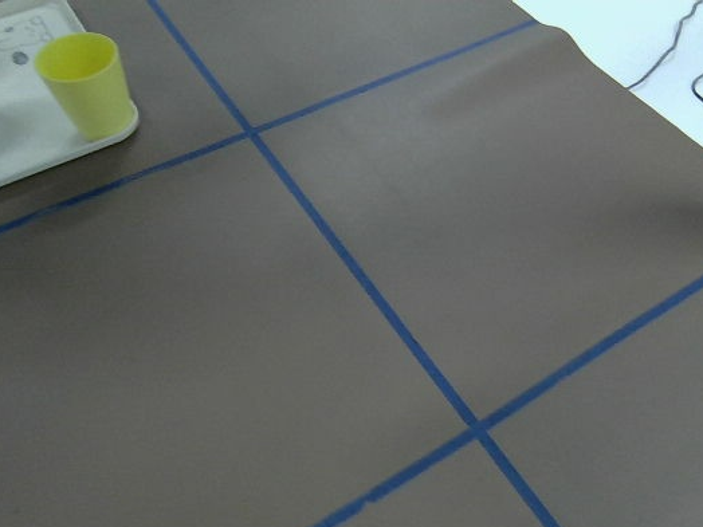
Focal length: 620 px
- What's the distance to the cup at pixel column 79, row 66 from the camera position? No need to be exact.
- around 62 cm
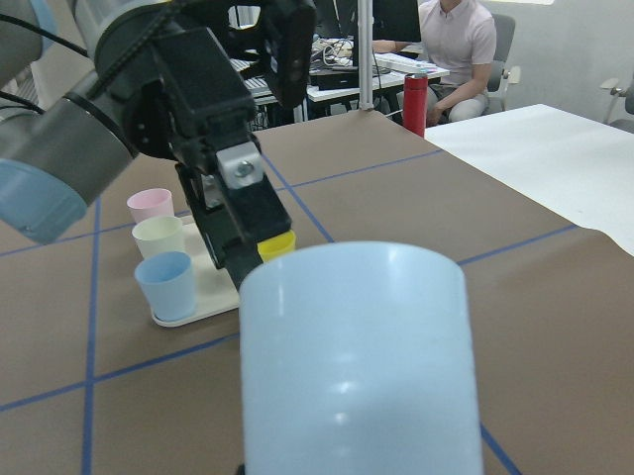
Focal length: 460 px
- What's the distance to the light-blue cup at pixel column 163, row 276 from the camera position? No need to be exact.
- around 67 cm
